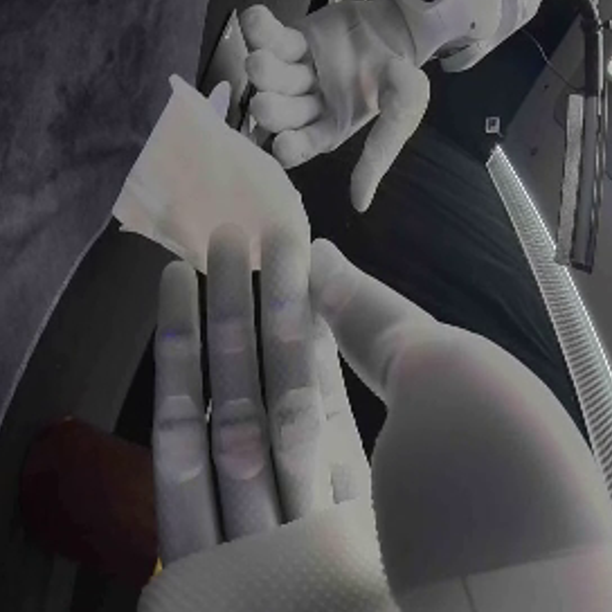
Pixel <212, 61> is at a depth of 12.0 inches.
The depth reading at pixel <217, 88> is 13.5 inches.
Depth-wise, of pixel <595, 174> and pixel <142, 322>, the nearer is pixel <142, 322>.
